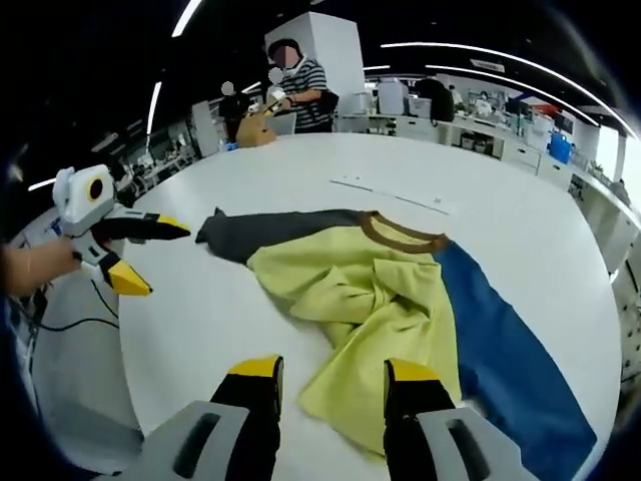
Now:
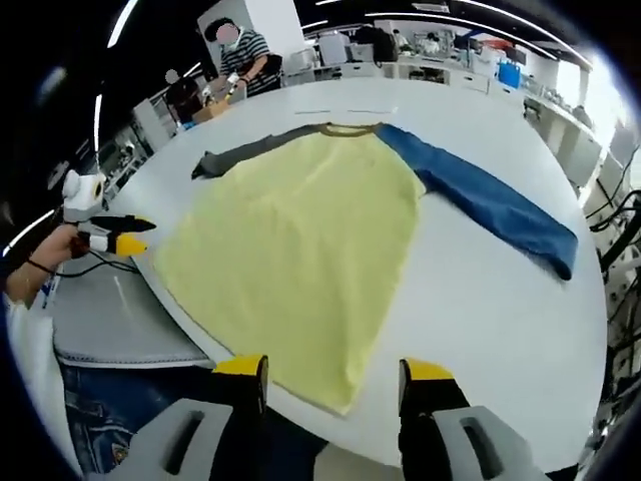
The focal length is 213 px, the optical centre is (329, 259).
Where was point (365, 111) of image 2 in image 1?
[421, 200]
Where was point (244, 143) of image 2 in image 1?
[265, 211]
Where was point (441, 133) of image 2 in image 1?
[513, 266]
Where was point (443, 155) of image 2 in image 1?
[508, 318]
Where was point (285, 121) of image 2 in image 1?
[321, 189]
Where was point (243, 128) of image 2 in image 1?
[274, 180]
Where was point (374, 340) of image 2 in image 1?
out of view
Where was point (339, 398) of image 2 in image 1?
out of view
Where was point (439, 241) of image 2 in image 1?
out of view
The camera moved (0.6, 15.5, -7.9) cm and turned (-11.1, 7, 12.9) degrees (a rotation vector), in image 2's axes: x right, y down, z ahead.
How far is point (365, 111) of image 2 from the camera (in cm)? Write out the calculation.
Match in image 1: (421, 200)
Lens distortion: too large to triangulate
Estimated depth ~ 42.7 cm
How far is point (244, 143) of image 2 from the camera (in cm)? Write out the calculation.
Match in image 1: (265, 211)
Lens distortion: too large to triangulate
Estimated depth ~ 45.5 cm
